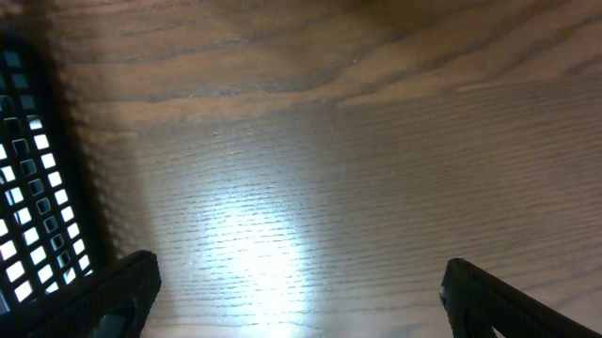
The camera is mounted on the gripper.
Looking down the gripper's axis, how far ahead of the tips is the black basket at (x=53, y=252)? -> 72 mm.
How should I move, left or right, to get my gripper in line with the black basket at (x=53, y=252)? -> Going by the photo, left.
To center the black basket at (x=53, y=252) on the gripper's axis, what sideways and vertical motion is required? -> You'd move 149 mm to the left and 51 mm down.
